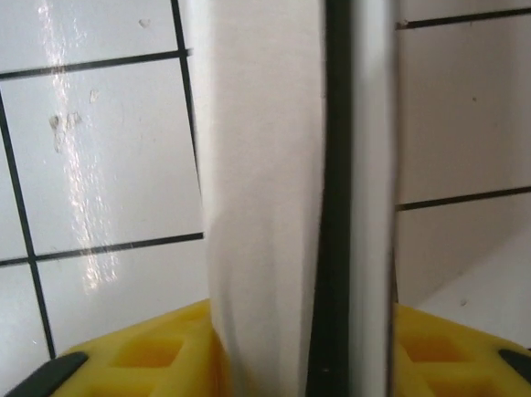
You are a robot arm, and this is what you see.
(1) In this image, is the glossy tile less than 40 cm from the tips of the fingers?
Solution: yes
